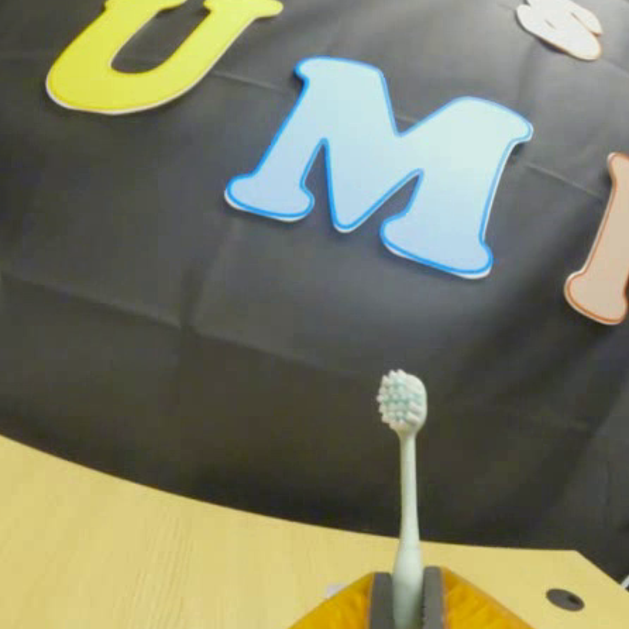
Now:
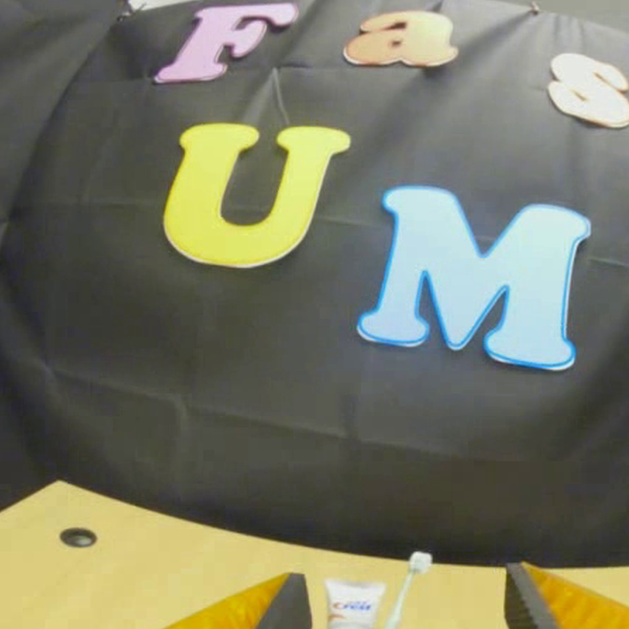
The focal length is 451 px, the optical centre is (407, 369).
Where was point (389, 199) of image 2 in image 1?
[305, 66]
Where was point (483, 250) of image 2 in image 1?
[400, 129]
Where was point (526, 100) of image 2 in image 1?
[490, 13]
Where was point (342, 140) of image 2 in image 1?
[273, 7]
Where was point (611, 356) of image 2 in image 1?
[534, 277]
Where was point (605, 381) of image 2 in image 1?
[523, 307]
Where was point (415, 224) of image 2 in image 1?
[326, 93]
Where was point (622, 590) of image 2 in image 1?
[517, 582]
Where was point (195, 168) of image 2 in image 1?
[106, 23]
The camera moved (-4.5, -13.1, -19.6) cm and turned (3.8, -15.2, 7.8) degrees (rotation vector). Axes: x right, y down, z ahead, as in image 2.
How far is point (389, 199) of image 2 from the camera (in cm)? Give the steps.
Match in image 1: (305, 66)
Lens distortion: too large to triangulate
Depth ≈ 83.4 cm
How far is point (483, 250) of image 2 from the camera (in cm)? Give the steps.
Match in image 1: (400, 129)
Lens distortion: too large to triangulate
Depth ≈ 84.3 cm
